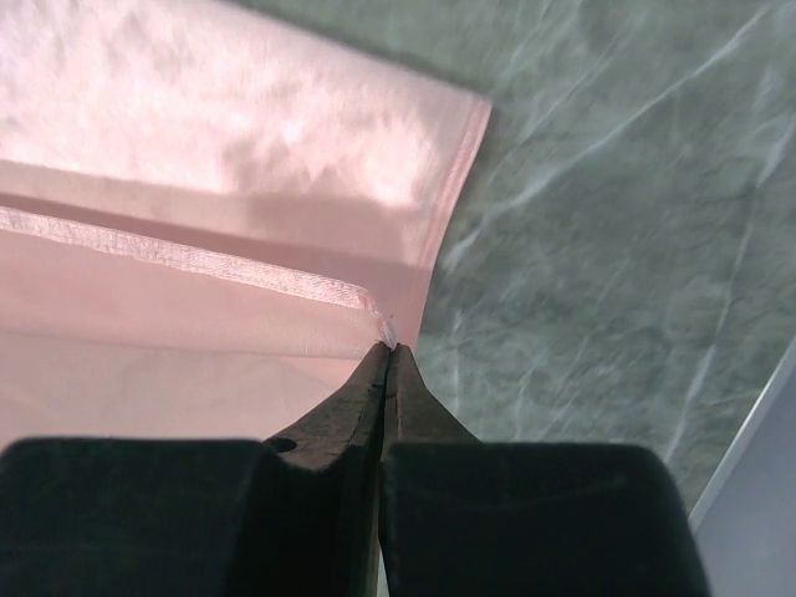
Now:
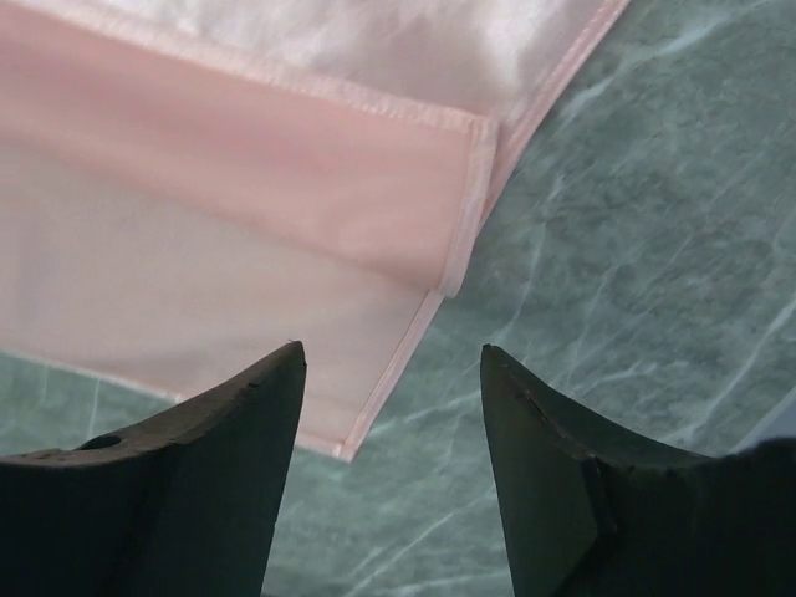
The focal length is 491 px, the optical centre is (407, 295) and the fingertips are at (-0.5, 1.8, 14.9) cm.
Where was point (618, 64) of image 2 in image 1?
[481, 218]
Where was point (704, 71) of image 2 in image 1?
[554, 210]
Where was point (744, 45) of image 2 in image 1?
[580, 185]
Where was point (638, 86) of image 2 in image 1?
[503, 231]
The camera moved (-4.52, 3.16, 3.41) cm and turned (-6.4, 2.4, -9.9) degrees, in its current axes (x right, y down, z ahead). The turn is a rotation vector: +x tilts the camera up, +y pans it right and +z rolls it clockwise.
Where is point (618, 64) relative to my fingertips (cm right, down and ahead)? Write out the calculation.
Match in image 1: (481, 218)
Lens distortion: small
Without the rotation = (481, 218) rotated by (6.4, -2.4, 9.9) degrees = (479, 174)
Disparity in x = 479 − 618 = -139 px
Pixels from centre = 479 − 407 = 72 px
Depth = (focal length × move right − pixels from centre × move ahead) / disparity = (491 × (-4.52) − 72 × 3.41) / (-139) = (-2219.32 − 245.52) / (-139) = -2464.84 / (-139) = 17.7 cm
Right of the camera ≈ 7.8 cm
Down from the camera ≈ -8.5 cm
Offset = (right, down, depth) − fingertips = (7.8, -8.5, 17.7) − (-0.5, 1.8, 14.9) = (8.3, -10.3, 2.8) cm
Between the fingers? no
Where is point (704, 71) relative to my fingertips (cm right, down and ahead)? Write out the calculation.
Match in image 1: (554, 210)
Lens distortion: small
Without the rotation = (554, 210) rotated by (6.4, -2.4, 9.9) degrees = (552, 179)
Disparity in x = 552 − 704 = -152 px
Pixels from centre = 552 − 407 = 145 px
Depth = (focal length × move right − pixels from centre × move ahead) / disparity = (491 × (-4.52) − 145 × 3.41) / (-152) = (-2219.32 − 494.45) / (-152) = -2713.77 / (-152) = 17.9 cm
Right of the camera ≈ 11.0 cm
Down from the camera ≈ -8.3 cm
Offset = (right, down, depth) − fingertips = (11.0, -8.3, 17.9) − (-0.5, 1.8, 14.9) = (11.5, -10.1, 3.0) cm
Between the fingers? no
